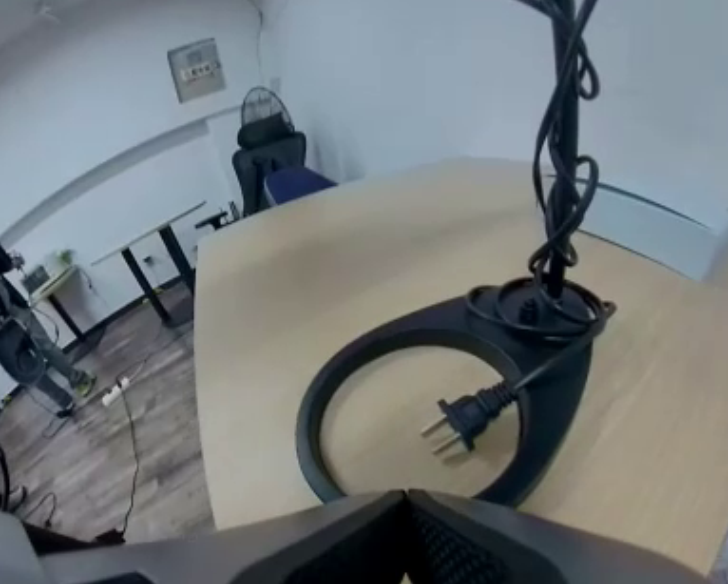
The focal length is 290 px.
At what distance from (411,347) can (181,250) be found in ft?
8.37

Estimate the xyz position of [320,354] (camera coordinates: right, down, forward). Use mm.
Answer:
(-35, 48, 220)

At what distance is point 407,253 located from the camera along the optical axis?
0.35 meters

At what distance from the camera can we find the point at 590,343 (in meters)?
0.14

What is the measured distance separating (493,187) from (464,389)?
552 millimetres

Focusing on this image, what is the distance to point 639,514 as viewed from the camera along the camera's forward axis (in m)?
0.07

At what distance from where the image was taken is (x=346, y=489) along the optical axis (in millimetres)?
121

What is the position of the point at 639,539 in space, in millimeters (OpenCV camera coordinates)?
(115, 100, 58)

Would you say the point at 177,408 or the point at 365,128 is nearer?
the point at 177,408

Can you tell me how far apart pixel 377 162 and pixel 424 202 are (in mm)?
1347

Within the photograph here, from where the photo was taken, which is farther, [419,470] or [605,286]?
[605,286]

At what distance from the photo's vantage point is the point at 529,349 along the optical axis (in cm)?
14.7

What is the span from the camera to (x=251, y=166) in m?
1.68

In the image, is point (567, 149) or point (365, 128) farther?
point (365, 128)

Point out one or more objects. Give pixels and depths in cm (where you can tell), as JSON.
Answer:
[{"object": "two-pin plug", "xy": [453, 423], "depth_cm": 12.3}, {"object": "cord", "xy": [565, 84]}]

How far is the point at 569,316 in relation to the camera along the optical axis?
0.470ft

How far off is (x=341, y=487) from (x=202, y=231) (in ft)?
11.21

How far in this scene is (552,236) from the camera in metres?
0.14
